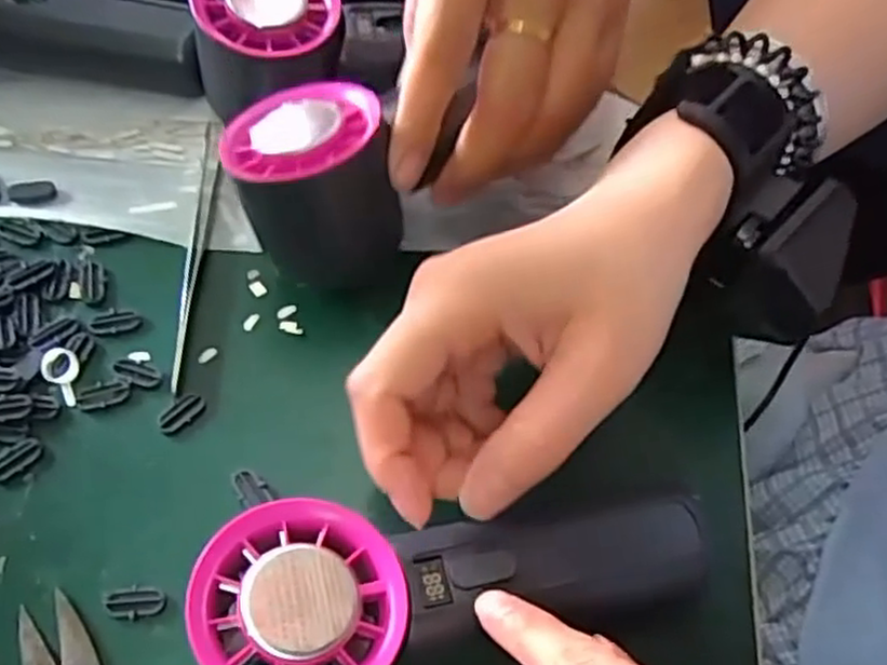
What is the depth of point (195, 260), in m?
0.313
